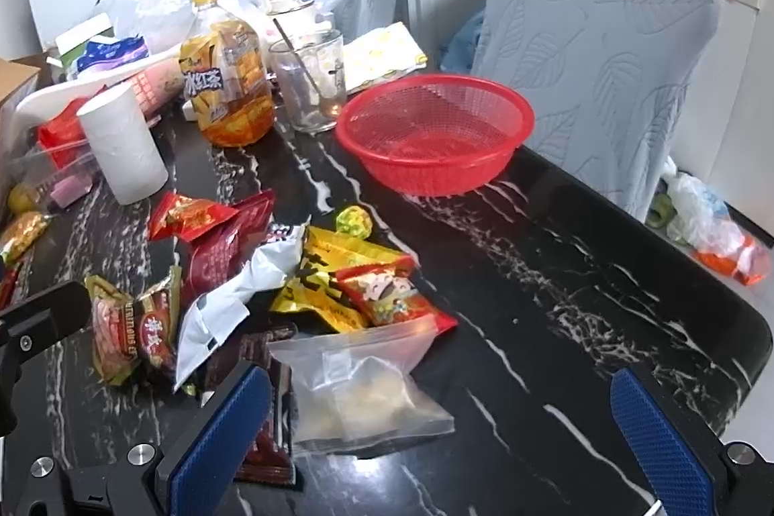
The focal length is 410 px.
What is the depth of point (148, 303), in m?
0.216
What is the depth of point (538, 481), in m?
0.190
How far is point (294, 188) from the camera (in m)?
0.386
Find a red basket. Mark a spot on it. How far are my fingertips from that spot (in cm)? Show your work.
Where the fingertips would meet: pixel (444, 358), depth ≈ 12.9 cm
Red basket: pixel (437, 131), depth ≈ 43.9 cm
Forward = object depth - fingertip depth = 43.9 - 12.9 = 31.0 cm
Right of the fingertips ≈ -0.6 cm
Down from the fingertips ≈ -15.9 cm
Distance = √(forward² + right² + down²) = √(31.0² + (-0.6)² + (-15.9)²) = 34.8 cm
